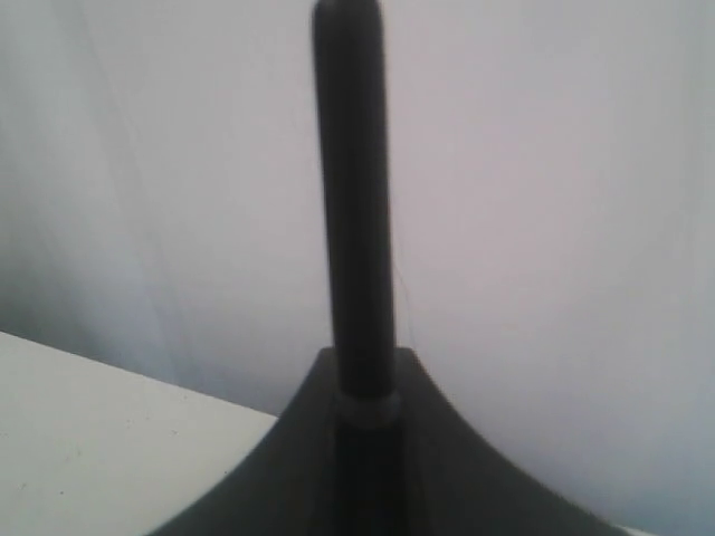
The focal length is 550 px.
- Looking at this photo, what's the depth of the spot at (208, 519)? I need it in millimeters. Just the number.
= 62
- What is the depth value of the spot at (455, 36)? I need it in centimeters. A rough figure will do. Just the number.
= 36
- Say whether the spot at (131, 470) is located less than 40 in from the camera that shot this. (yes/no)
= yes
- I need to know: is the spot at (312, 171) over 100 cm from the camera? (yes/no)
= no
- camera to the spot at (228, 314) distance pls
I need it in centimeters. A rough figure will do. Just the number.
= 62
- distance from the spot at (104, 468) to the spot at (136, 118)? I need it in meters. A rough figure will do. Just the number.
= 0.33
